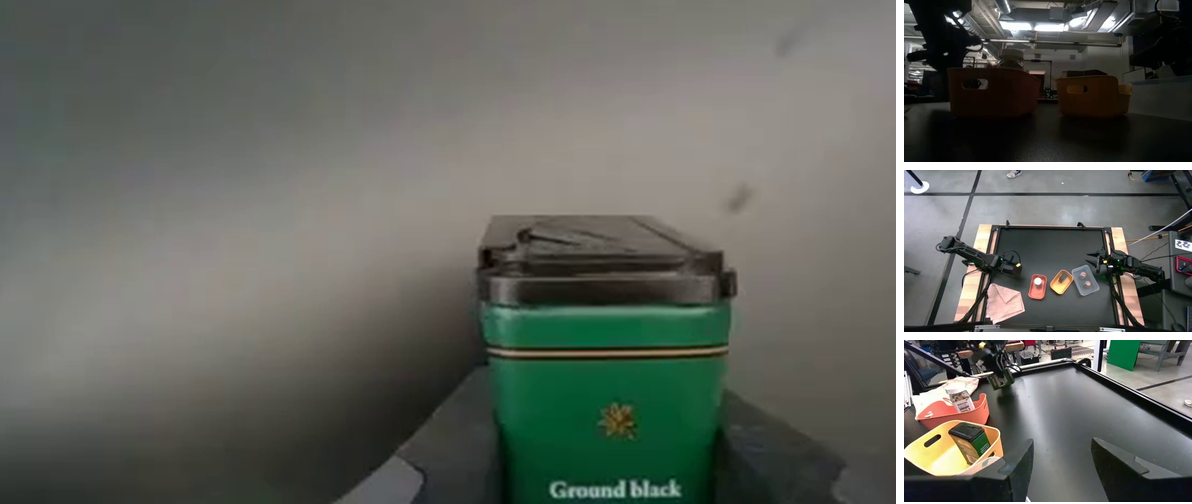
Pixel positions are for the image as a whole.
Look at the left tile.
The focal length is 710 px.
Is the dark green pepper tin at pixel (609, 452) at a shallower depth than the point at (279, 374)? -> yes
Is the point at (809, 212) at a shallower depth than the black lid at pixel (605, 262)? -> no
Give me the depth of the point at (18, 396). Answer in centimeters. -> 16.4
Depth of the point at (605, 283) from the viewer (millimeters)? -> 73
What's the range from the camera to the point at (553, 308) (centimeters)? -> 7.4
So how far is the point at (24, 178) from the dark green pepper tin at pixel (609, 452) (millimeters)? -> 151
